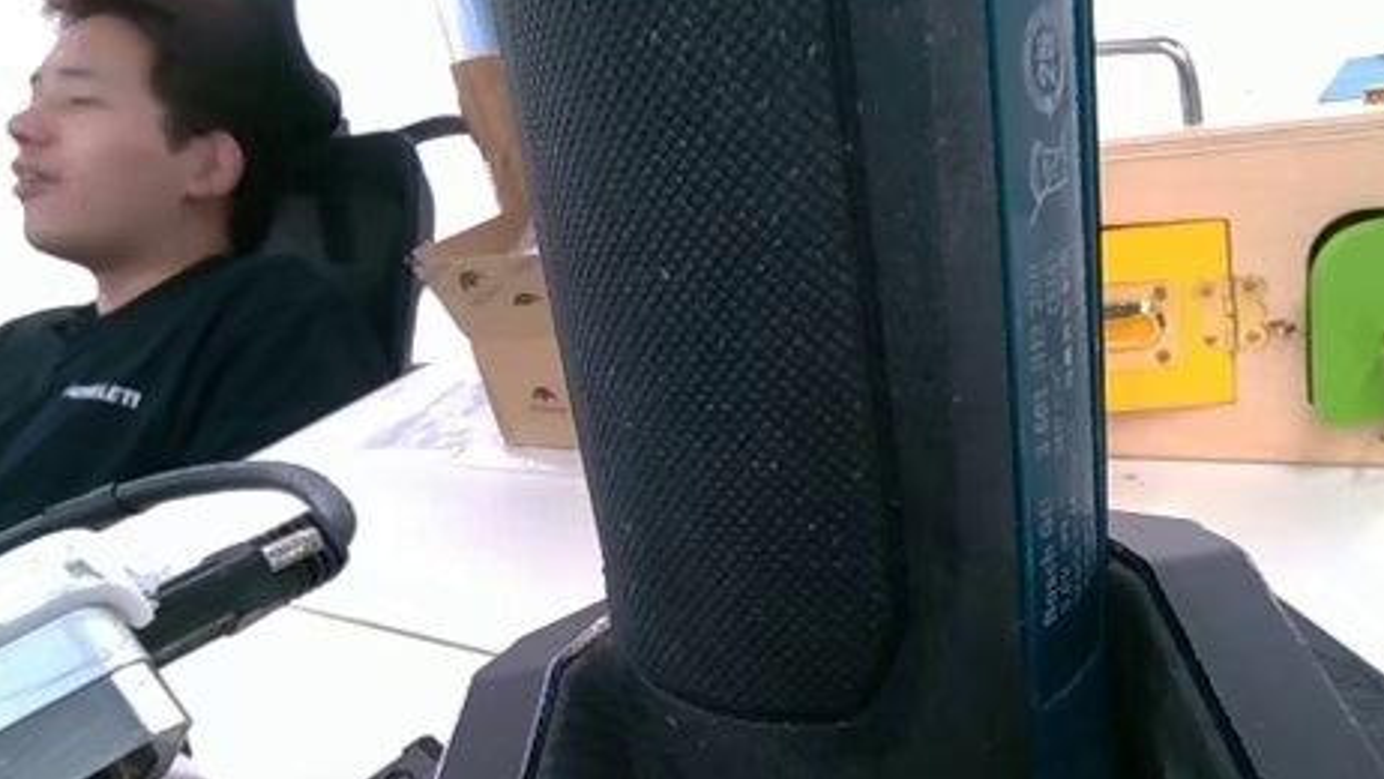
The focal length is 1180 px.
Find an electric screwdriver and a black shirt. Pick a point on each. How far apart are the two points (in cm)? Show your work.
Electric screwdriver: pixel (798, 49), depth ≈ 5.8 cm
Black shirt: pixel (73, 402), depth ≈ 98.7 cm
Gap across the image ≈ 59.6 cm
Depth gap = 98.7 − 5.8 = 92.9 cm
Straight-line distance = √(gap across the image² + depth gap²) = √(59.6² + 92.9²) = 110.4 cm
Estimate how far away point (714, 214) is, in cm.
6.2
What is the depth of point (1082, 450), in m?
0.07
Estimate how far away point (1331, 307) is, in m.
0.40
